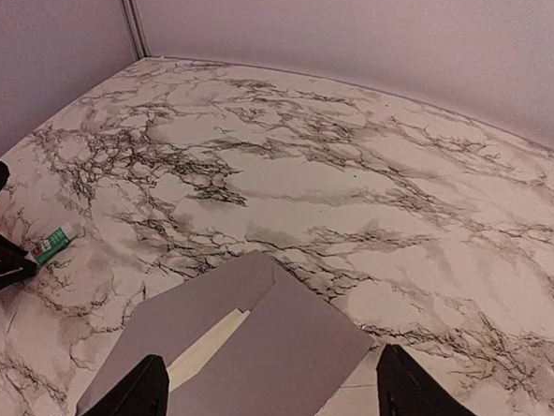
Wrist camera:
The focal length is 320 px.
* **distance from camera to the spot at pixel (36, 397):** 19.6 centimeters
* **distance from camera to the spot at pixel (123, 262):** 29.8 centimeters
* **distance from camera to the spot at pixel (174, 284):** 27.9 centimeters
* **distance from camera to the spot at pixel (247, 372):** 22.1 centimeters
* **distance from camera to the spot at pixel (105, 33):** 65.6 centimeters
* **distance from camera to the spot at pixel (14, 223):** 34.9 centimeters
